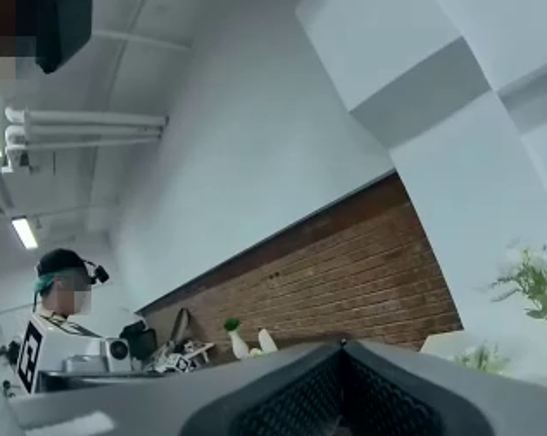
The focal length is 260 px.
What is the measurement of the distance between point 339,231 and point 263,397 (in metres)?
1.20

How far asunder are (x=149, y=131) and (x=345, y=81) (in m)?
2.24

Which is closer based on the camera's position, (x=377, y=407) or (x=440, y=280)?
(x=377, y=407)

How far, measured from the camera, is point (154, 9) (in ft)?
5.18

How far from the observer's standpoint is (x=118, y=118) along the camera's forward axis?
2.23 m

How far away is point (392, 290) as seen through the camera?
41.45 inches

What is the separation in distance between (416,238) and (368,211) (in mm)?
245

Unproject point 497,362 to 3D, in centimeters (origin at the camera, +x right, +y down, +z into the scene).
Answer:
(55.0, 38.7, 45.3)

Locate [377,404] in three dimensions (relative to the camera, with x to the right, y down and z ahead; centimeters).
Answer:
(3.2, 6.5, 7.4)

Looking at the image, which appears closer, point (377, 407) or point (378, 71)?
point (377, 407)

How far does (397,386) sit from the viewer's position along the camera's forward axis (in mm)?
64

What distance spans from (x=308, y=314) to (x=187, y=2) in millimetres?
2281

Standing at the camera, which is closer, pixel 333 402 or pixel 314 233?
pixel 333 402

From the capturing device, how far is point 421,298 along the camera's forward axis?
37.13 inches

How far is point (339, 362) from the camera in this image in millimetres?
93

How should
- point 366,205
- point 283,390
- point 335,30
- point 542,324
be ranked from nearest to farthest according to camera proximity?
1. point 283,390
2. point 542,324
3. point 335,30
4. point 366,205

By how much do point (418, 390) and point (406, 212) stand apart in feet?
3.29

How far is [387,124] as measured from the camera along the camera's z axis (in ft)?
2.46

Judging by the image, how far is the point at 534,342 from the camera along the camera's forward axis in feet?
1.40

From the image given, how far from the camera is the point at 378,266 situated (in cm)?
108.6

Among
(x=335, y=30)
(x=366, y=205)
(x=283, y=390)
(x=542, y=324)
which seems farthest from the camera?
(x=366, y=205)

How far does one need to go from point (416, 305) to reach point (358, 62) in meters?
0.98

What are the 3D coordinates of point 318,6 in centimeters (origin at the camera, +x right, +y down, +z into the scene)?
(11.8, -76.9, 78.8)
